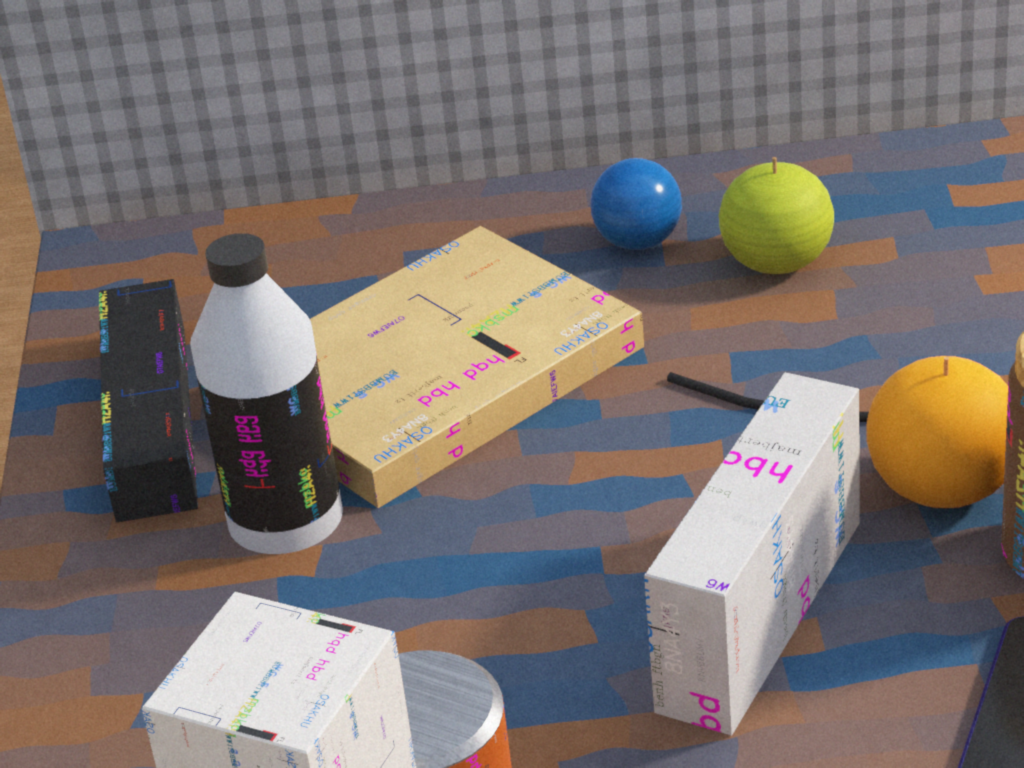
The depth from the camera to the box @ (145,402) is 1.32 meters.
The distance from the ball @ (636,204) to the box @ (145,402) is 0.33 meters.
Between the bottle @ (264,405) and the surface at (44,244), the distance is 0.39 meters.
